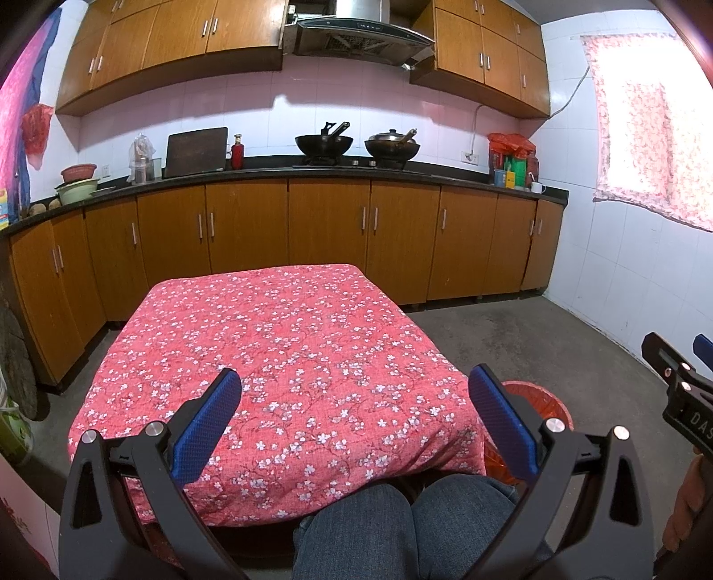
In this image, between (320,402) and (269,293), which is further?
(269,293)

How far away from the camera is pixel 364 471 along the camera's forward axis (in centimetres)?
24.0

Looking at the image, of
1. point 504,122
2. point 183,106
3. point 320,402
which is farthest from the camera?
point 504,122

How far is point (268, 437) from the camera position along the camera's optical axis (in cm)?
24.6

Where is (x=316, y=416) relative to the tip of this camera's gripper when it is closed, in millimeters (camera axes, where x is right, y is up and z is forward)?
(-44, -105, 149)

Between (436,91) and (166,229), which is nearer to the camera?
(166,229)

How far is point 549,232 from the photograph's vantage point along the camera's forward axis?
5.295ft

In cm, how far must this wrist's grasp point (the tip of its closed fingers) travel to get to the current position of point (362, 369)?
24.1

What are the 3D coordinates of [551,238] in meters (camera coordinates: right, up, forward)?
(1.446, 0.384, 1.634)

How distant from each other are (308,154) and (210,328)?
1.202 metres

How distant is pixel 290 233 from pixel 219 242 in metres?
0.339

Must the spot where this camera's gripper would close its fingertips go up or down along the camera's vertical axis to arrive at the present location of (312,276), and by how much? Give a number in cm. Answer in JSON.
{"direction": "up", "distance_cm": 6.8}

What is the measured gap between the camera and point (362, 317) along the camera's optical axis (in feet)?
1.618

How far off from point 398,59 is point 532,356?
198.1 centimetres

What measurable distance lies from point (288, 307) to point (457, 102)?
207.1 centimetres

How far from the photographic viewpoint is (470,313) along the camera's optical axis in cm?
157.3

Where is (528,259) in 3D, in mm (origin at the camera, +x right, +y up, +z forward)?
(1213, 211, 1652)

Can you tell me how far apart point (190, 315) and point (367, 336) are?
13.33 inches

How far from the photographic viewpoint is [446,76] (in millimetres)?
1303

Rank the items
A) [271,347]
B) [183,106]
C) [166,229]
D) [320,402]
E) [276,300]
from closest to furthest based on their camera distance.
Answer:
[320,402] < [271,347] < [276,300] < [166,229] < [183,106]

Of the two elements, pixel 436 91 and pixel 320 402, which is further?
pixel 436 91

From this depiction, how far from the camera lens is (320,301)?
542mm

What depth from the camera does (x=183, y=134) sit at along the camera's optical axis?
1280 mm

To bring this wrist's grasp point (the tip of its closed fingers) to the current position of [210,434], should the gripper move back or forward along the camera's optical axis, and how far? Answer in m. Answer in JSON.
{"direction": "back", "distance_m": 0.057}

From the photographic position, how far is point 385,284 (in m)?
1.445

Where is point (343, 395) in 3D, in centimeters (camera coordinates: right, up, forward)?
(-1.5, -12.7, 31.2)

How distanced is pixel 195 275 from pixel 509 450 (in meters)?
1.366
